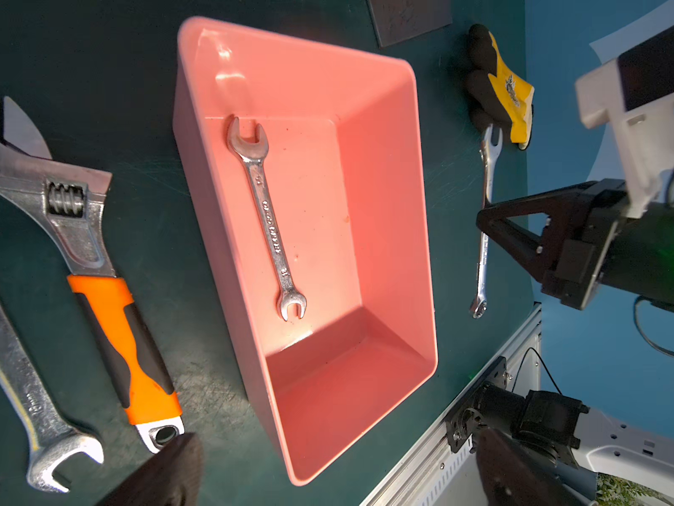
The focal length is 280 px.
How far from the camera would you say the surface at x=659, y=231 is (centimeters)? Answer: Roughly 17.2 cm.
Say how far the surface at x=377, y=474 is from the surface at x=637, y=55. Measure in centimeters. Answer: Roughly 42.3 cm.
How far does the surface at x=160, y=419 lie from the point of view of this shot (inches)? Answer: Roughly 7.2 in.
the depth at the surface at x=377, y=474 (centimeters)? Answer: Roughly 34.2 cm.
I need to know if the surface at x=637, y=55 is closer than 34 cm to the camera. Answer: Yes.
